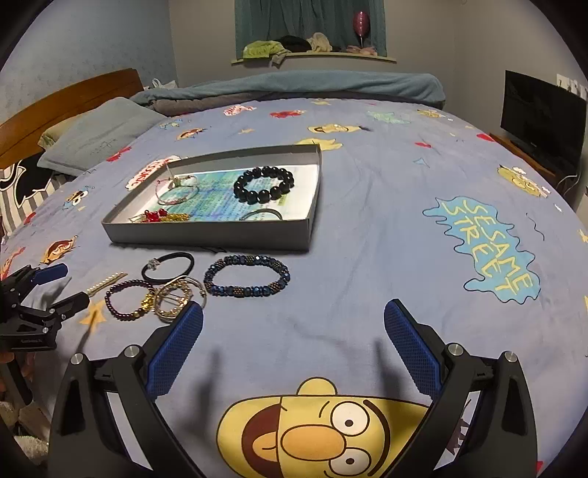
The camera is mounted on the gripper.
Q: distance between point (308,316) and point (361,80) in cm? roughly 116.5 centimetres
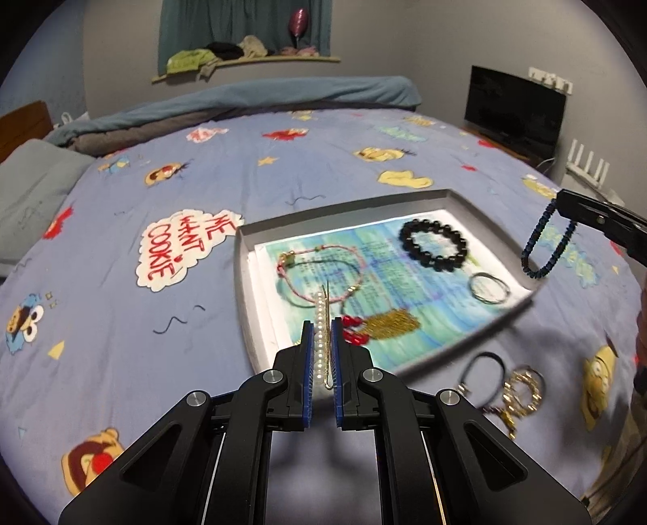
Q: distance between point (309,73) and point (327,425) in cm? roughly 238.7 centimetres
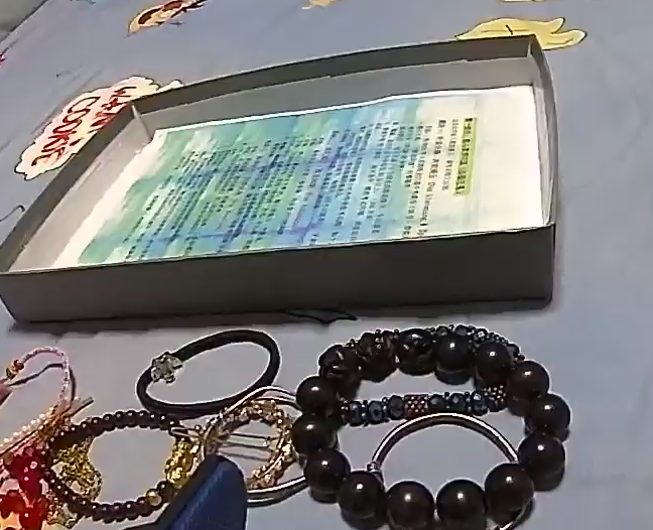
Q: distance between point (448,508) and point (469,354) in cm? roughly 6.2 centimetres
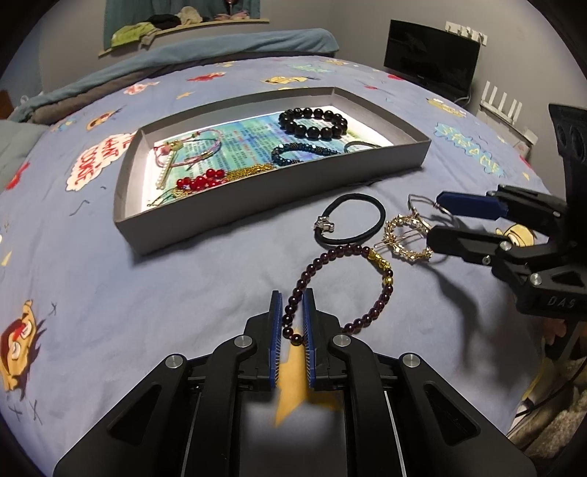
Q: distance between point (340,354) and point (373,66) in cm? roughly 209.1 centimetres
